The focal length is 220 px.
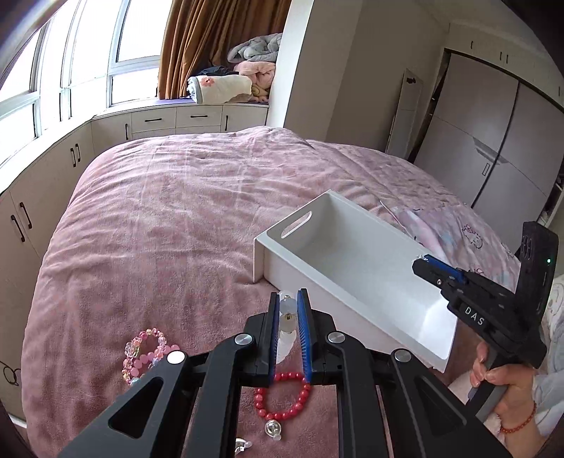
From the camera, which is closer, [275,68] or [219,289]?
[219,289]

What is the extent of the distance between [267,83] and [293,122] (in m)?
0.480

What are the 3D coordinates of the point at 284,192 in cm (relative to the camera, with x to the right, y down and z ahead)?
(0.2, -12.2, 51.1)

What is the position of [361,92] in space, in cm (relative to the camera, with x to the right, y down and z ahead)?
(65.2, -127.1, 141.6)

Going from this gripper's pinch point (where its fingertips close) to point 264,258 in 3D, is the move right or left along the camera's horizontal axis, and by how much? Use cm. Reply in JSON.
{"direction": "left", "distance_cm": 2.7}

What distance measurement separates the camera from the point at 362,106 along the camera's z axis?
1.520 meters

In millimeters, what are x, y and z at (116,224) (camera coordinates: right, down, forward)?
(-329, -37, 329)

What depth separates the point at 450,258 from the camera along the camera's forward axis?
0.452 metres

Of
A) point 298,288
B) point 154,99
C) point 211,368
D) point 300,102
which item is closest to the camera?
point 211,368

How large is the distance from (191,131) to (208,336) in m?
1.614

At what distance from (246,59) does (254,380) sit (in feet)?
6.552

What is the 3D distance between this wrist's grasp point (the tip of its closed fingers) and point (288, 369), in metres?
0.166

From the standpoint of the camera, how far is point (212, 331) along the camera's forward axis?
253 millimetres

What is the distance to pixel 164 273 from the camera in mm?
291

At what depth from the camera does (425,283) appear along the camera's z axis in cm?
30.9

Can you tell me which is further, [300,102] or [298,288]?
[300,102]

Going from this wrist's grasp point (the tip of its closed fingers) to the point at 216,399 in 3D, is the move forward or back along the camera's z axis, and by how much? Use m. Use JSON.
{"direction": "back", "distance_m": 0.085}

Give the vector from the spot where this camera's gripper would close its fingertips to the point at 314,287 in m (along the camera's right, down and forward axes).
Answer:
(0.037, 0.019, 0.126)

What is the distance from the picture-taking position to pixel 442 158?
1.805 meters

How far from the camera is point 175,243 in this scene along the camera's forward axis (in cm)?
33.7

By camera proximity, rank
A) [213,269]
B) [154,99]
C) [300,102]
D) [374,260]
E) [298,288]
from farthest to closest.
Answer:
1. [154,99]
2. [300,102]
3. [374,260]
4. [213,269]
5. [298,288]

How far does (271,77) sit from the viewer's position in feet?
4.415

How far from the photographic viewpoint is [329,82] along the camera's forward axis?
3.952ft

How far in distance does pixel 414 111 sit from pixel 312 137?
1.385m

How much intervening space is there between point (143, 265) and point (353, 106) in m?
1.867

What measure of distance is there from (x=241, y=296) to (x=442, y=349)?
0.949ft

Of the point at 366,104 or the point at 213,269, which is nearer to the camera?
the point at 213,269
